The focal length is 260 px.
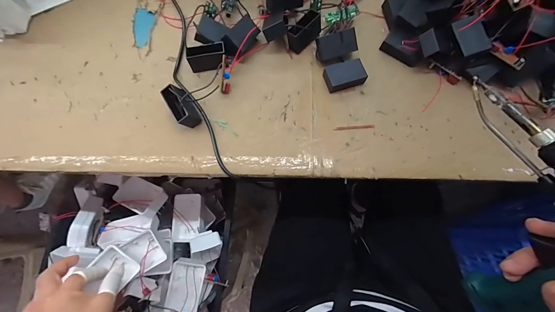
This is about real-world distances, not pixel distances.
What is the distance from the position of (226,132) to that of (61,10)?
314 mm

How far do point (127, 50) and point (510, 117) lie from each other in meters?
0.427

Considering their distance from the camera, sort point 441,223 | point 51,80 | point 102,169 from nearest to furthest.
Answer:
point 102,169, point 51,80, point 441,223

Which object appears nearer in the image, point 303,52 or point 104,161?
point 104,161

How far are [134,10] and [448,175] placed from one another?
1.558 ft

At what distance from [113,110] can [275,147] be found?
0.212 m

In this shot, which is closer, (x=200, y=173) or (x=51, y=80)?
(x=200, y=173)

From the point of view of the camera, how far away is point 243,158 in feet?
1.013

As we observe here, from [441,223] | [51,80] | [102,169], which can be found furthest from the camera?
[441,223]

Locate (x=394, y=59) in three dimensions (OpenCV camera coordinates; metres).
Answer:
(0.156, -0.129, 0.342)

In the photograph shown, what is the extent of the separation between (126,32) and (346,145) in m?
0.339

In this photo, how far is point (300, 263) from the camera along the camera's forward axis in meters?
0.454

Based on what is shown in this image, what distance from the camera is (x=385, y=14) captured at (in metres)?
0.354

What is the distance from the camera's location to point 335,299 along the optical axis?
14.74 inches

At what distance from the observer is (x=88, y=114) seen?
1.070ft

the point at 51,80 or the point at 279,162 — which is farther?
the point at 51,80

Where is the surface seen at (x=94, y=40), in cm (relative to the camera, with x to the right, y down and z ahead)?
(-25.5, -16.2, 35.7)

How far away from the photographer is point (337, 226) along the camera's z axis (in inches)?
19.73

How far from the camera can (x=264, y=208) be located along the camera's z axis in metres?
1.054

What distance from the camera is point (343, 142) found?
1.031 ft

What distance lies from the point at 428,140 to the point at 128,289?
1.598ft

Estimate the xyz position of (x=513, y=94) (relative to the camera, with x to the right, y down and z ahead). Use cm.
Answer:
(30.2, -7.8, 32.8)

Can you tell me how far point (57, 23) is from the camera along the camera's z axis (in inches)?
14.42
